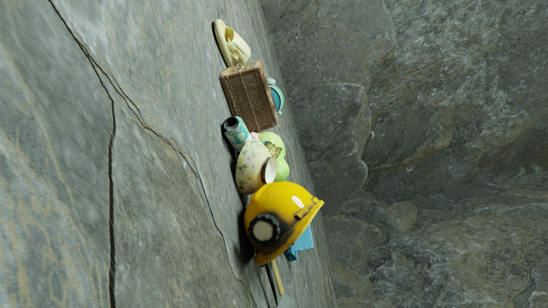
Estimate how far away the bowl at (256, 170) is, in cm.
99.0
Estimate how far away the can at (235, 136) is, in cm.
98.0
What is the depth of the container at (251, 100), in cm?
112.0
